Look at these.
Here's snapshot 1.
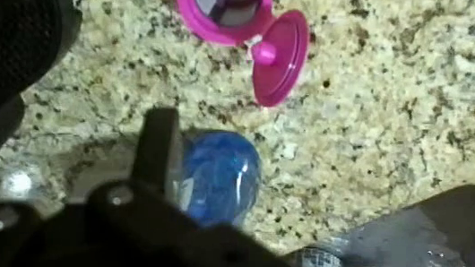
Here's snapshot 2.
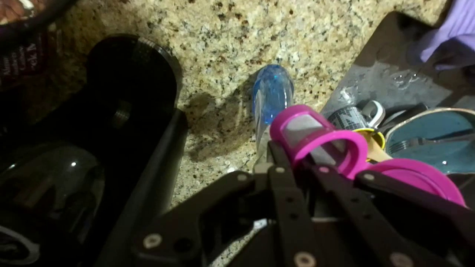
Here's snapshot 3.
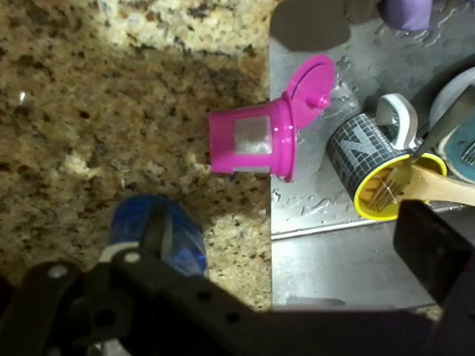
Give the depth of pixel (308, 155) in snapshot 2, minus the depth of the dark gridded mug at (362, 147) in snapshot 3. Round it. -29 cm
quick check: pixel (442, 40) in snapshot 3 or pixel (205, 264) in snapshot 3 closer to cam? pixel (205, 264) in snapshot 3
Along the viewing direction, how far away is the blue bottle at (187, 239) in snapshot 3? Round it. 28 cm
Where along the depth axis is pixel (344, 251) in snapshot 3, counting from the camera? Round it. 60 cm
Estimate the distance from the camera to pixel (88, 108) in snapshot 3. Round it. 23 cm
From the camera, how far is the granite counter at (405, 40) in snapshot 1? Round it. 39 cm
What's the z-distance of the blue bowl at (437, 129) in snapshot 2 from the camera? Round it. 53 cm
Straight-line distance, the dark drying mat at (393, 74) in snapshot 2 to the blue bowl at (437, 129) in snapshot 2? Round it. 14 cm
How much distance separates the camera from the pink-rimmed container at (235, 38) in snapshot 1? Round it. 36 cm
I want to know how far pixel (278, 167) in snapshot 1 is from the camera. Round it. 45 cm
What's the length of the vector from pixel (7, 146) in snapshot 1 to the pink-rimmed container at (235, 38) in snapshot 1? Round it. 22 cm
